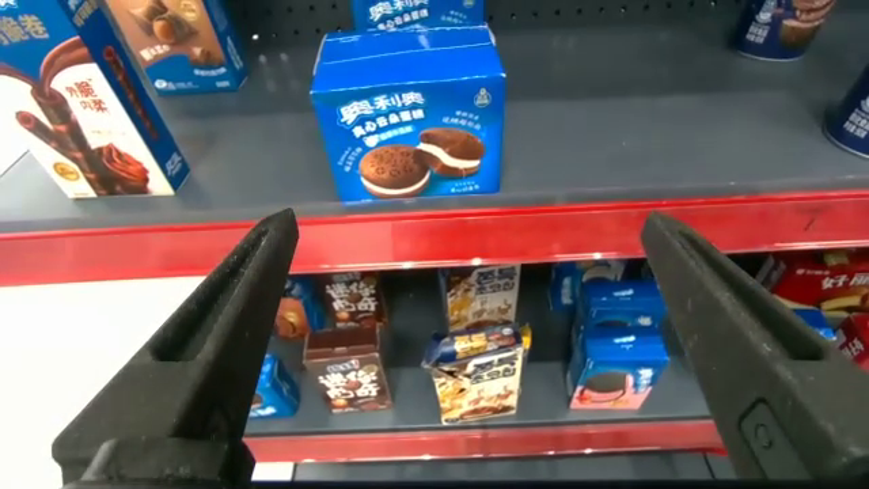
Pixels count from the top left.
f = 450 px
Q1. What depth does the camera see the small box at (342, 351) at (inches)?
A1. It's roughly 22.7 in from the lens.

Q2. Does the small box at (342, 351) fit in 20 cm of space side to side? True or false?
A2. true

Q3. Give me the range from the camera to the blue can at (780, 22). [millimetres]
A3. That's 403 mm.

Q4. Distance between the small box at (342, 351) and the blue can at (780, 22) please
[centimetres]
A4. Looks like 57.6 cm.

